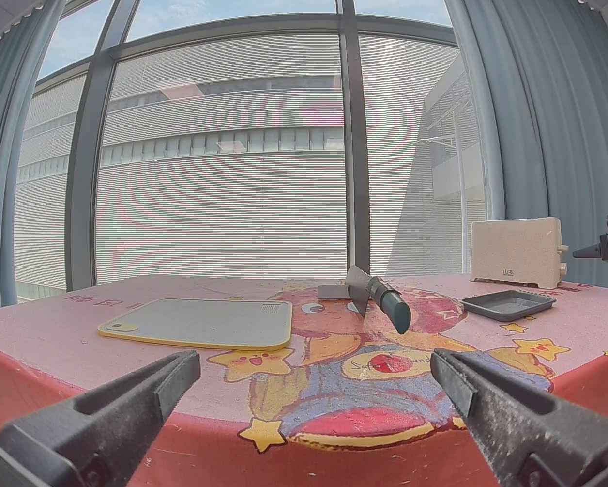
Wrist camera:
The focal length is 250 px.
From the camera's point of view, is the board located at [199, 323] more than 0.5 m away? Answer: No.
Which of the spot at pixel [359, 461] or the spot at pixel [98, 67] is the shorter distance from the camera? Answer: The spot at pixel [359, 461].
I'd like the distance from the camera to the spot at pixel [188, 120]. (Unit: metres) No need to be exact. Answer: Approx. 0.93 m.
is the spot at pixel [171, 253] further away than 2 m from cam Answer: No.
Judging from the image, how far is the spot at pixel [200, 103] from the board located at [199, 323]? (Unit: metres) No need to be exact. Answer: Approx. 0.99 m.
